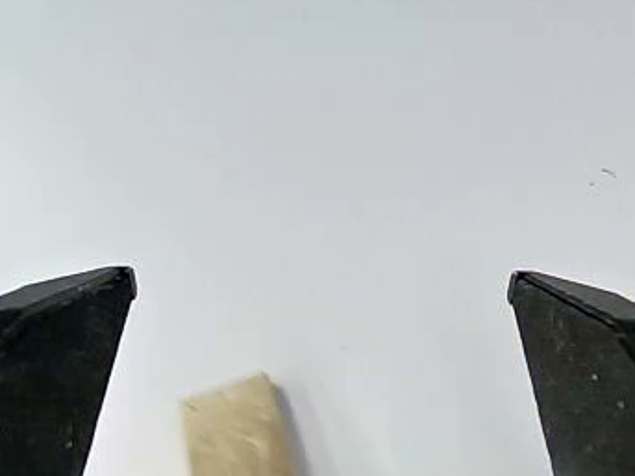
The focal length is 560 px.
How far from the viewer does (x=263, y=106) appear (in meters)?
0.251

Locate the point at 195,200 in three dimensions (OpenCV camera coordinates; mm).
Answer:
(-48, -15, 222)

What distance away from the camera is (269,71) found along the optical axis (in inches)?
10.41

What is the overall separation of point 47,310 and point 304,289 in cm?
12.2

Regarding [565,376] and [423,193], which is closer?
[565,376]

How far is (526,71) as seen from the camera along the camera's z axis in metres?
0.243

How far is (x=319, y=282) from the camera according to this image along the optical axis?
0.193m

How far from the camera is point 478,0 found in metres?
0.277

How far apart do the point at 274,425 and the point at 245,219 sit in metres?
0.082

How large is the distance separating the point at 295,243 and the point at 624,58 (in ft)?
0.544

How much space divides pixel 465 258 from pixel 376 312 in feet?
0.121

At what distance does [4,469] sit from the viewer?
6.5 cm

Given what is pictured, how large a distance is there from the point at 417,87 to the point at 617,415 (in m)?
0.200

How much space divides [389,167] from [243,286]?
74mm

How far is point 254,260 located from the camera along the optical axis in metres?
0.202

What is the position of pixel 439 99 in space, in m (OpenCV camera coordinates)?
(0.053, -0.060, 0.239)

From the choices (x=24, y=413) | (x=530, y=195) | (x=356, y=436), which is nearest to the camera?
(x=24, y=413)

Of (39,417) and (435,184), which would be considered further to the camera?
(435,184)

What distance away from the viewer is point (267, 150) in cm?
23.4

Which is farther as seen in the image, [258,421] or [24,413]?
[258,421]

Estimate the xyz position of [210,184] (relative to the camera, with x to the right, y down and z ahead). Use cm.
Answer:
(-4.3, -2.2, 22.7)

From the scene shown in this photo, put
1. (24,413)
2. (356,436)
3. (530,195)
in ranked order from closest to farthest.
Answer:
(24,413)
(356,436)
(530,195)

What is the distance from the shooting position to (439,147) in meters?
0.223
